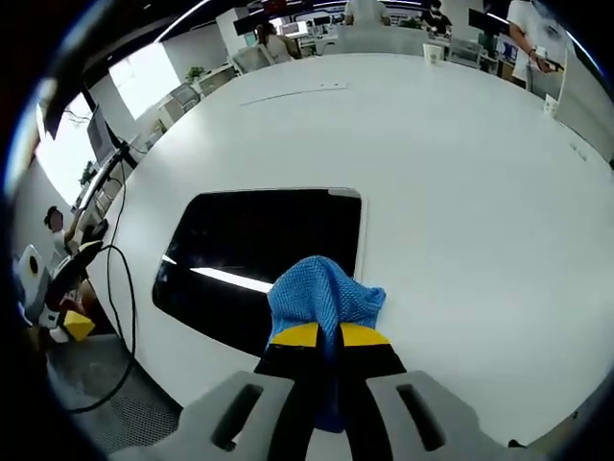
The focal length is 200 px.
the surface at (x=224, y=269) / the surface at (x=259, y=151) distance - 188 millimeters
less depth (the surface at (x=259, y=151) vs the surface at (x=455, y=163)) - The surface at (x=455, y=163)
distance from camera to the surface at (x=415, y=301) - 130 millimeters
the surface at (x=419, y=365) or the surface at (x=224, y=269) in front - The surface at (x=419, y=365)
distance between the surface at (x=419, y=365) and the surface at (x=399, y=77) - 612 millimeters
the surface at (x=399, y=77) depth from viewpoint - 393 millimeters
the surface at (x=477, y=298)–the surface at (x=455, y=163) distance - 159 millimeters
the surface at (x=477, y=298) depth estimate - 117 millimeters
